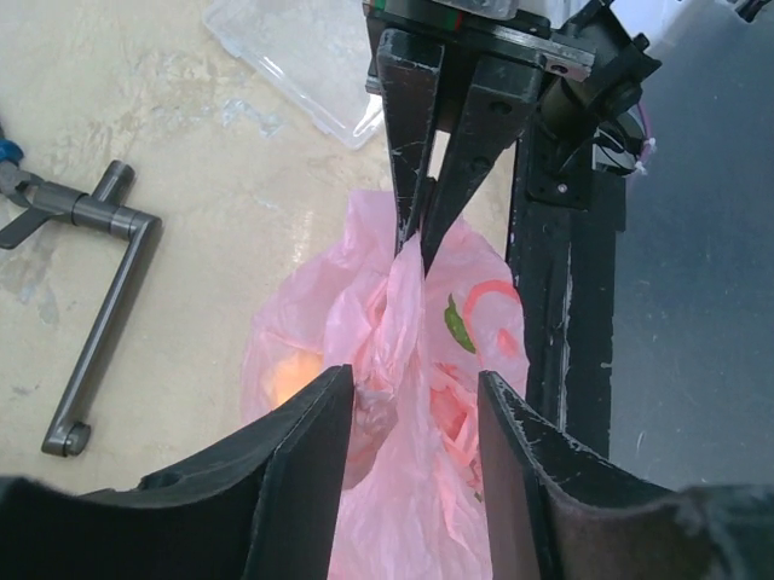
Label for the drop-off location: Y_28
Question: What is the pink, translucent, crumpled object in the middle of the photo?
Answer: A plastic bag

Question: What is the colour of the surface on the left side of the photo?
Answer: Beige or cream

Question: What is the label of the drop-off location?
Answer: Y_28

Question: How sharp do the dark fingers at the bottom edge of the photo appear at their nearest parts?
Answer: Somewhat blurred

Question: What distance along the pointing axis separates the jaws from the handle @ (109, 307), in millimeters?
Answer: 175 millimetres

